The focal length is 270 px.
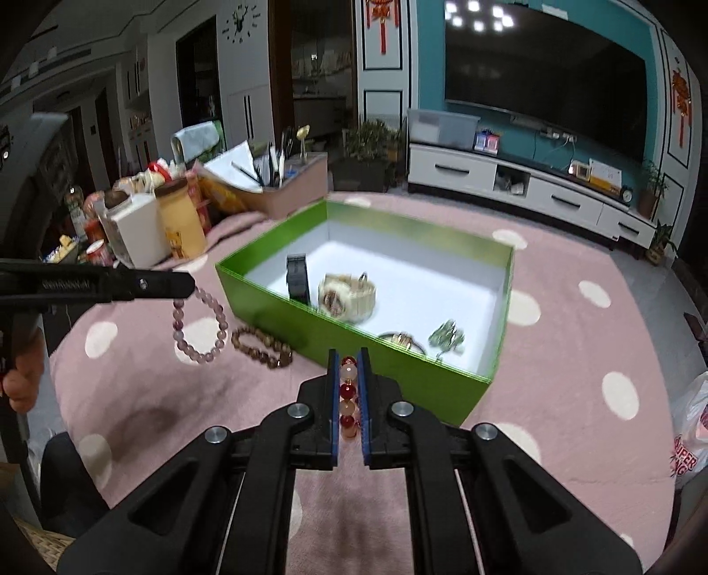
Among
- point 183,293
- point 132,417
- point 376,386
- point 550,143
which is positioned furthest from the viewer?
point 550,143

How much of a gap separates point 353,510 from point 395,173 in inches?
82.49

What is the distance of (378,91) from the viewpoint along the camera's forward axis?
1727 mm

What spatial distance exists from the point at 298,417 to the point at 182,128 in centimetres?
418.0

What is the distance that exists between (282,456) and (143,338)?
331mm

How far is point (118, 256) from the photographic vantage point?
1.458 feet

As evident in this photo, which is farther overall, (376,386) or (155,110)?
(155,110)

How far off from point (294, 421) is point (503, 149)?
220.3 cm

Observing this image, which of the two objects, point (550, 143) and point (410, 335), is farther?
point (550, 143)

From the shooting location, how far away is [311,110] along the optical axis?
9.334 ft

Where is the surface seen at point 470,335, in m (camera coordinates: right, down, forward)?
(0.131, 0.052, 0.273)

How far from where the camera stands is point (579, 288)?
32.7 cm

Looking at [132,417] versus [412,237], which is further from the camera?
[412,237]

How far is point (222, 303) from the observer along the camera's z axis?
327 mm

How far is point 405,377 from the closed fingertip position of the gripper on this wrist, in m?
0.08

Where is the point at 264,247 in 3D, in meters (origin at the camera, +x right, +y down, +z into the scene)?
(-0.105, -0.049, 0.322)

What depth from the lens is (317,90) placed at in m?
3.36

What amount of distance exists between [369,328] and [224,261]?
17.3cm

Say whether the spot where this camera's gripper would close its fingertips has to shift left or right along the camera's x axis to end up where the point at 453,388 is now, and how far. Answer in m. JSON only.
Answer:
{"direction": "right", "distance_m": 0.069}

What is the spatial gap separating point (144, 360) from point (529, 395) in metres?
0.42

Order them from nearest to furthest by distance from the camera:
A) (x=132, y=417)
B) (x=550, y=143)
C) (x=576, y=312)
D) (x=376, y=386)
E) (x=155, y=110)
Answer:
(x=376, y=386) < (x=132, y=417) < (x=576, y=312) < (x=550, y=143) < (x=155, y=110)

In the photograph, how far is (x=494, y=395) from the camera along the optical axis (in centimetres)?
21.4

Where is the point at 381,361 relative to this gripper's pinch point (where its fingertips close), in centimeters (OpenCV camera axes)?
(2.2, 1.7, 6.4)

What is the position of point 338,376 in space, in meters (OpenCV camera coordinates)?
(-0.005, 0.035, 0.104)

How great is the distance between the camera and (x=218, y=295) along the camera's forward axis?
1.120 ft

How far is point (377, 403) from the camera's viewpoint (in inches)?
3.34

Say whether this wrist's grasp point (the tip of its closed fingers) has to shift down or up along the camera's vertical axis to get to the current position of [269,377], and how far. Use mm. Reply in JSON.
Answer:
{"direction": "down", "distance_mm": 50}
